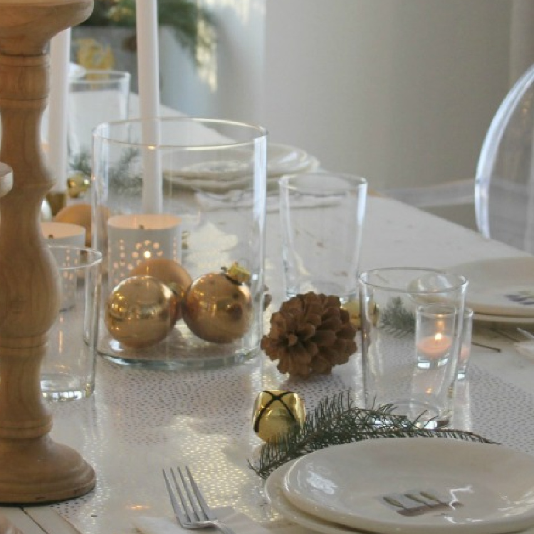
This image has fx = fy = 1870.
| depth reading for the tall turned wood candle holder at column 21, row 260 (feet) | 5 |
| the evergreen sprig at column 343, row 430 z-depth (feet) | 5 |
